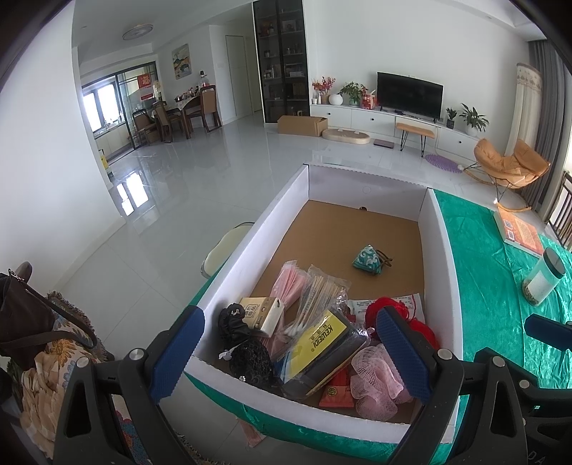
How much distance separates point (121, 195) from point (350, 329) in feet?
9.46

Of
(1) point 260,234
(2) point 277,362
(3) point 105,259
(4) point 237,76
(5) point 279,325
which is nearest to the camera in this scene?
(2) point 277,362

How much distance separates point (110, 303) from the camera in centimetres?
100.6

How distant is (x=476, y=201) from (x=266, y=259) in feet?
6.75

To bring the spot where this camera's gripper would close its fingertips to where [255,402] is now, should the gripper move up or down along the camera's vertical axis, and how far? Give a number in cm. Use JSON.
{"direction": "down", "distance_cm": 10.5}

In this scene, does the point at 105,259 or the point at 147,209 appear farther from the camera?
the point at 147,209

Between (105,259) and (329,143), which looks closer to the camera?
(105,259)

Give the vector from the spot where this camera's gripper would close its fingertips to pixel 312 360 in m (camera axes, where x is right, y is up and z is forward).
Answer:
(0.025, -0.087, 0.082)

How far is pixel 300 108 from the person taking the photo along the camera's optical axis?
274.4 cm

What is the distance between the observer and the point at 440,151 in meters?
2.08

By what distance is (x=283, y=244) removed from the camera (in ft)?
1.45

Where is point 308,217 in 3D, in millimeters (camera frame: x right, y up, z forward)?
(45, 65, 499)

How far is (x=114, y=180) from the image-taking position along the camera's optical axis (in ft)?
8.22

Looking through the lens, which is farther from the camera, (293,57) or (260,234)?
(293,57)

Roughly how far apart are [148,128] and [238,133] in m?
2.30

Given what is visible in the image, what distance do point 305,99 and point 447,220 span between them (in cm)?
295.0

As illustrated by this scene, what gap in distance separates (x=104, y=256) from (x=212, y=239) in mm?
1001

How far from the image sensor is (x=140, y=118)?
3401 millimetres

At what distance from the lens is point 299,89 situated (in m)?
2.56

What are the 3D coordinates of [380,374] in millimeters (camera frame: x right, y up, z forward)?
(96, -136, 190)

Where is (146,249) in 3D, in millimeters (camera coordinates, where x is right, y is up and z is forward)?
(-1013, -27, 1332)

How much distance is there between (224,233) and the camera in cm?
138.9

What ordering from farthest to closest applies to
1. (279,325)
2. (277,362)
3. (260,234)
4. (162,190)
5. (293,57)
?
(293,57) > (162,190) > (260,234) > (279,325) > (277,362)

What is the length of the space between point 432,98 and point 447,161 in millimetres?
820

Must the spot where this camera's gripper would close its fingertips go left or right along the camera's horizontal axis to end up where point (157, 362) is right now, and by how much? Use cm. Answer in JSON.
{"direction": "left", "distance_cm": 4.7}

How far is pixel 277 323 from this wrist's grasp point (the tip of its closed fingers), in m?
0.17

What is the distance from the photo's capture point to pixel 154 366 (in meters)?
0.06
